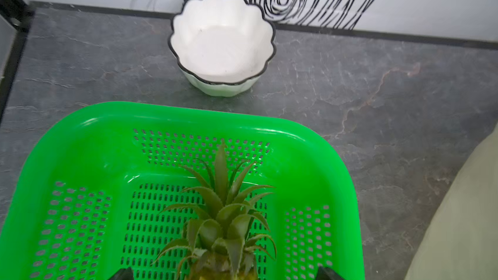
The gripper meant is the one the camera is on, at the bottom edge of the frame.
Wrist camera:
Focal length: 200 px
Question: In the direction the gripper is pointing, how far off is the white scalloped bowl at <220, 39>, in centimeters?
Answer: 28.3

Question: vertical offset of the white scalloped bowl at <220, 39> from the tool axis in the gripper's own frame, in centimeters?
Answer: 11.3 up

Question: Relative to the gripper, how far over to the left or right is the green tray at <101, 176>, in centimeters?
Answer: 12.7 left

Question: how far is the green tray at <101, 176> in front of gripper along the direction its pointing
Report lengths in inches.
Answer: 4.6

